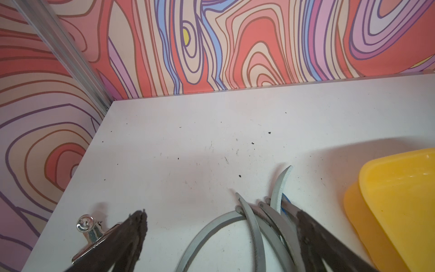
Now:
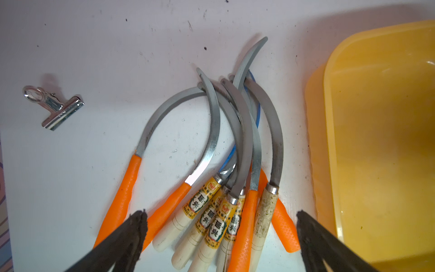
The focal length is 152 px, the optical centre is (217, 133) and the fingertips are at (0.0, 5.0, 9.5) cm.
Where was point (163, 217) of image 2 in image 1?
out of view
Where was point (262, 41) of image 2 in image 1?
[289, 169]
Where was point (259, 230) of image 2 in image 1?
out of view
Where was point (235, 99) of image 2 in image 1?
[277, 222]
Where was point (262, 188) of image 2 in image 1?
out of view
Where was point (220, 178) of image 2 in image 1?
out of view
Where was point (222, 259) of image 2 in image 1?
out of view
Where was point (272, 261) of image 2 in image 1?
out of view
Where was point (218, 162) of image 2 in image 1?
out of view
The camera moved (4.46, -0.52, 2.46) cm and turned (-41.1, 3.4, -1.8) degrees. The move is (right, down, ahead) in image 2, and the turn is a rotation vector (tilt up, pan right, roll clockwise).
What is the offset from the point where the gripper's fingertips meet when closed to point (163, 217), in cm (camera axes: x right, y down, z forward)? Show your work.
In image 1: out of view, so can't triangulate
Depth ≈ 23.0 cm
Right of the camera ≈ -8.2 cm
Down from the camera ≈ 11.9 cm
From the fingertips = (right, down, depth) - fingertips = (-8.2, 11.9, 23.0) - (0.0, 5.0, 9.5) = (-8.2, 6.9, 13.5) cm
If I closed now, would that point be between the fingertips? no
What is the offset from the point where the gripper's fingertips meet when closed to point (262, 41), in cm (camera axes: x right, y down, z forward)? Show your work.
In image 1: (289, 169)
Lens distortion: small
With the camera's turn undone = (289, 169) rotated by (41.1, -3.4, 1.8) degrees = (285, 56)
Parallax in x = 285 - 262 = 23 px
Pixels from centre = 285 - 217 = 68 px
Depth = (focal length × move right - pixels from centre × move ahead) / parallax = (152 × 4.46 - 68 × 2.46) / 23 = (677.92 - 167.28) / 23 = 510.64 / 23 = 22.2 cm
Right of the camera ≈ 6.6 cm
Down from the camera ≈ -12.6 cm
From the fingertips = (right, down, depth) - fingertips = (6.6, -12.6, 22.2) - (0.0, 5.0, 9.5) = (6.6, -17.6, 12.7) cm
If I closed now, would that point be between the fingertips? no
